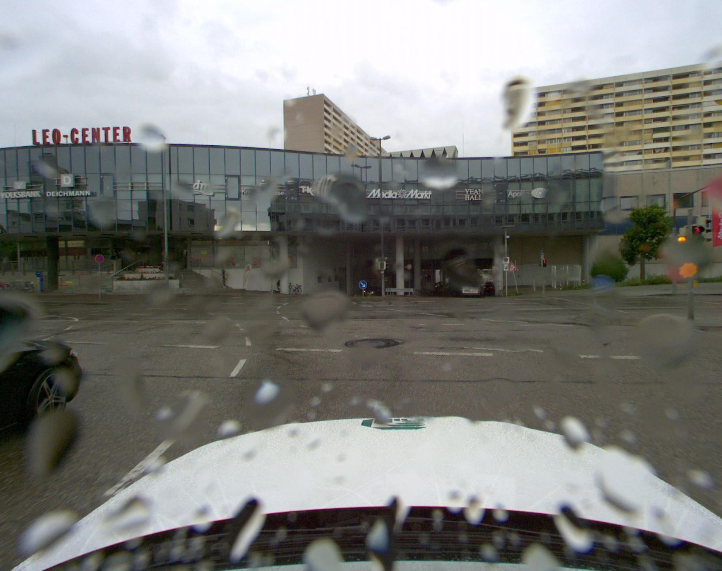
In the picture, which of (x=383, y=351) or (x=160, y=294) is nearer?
(x=383, y=351)

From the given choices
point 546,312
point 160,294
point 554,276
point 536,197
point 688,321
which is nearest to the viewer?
point 688,321

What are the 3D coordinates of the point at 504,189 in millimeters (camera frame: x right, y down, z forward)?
(13429, -8809, 34727)

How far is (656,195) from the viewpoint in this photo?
37090mm

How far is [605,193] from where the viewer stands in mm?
32652

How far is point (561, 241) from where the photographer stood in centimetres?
4054

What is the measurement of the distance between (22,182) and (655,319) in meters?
42.3

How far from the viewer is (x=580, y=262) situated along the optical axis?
4004 centimetres

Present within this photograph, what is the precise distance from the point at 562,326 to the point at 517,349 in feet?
11.6

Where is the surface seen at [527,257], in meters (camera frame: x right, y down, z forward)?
(18.74, -3.09, 41.94)

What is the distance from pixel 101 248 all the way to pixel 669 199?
5242 centimetres

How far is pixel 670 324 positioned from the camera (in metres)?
9.79

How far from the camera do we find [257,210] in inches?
1291

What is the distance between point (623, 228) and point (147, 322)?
43.0 meters

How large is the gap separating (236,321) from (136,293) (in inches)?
860

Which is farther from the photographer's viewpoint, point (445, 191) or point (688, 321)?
point (445, 191)

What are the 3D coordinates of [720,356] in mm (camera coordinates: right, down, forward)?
(6049, 1183, 6110)

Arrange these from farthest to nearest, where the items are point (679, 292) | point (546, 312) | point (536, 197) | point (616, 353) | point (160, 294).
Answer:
1. point (536, 197)
2. point (160, 294)
3. point (679, 292)
4. point (546, 312)
5. point (616, 353)

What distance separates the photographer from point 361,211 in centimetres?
3506

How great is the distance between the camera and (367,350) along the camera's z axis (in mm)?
7806

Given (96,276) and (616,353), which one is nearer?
(616,353)

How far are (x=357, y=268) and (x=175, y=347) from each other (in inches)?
1736

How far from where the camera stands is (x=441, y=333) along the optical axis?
953 cm
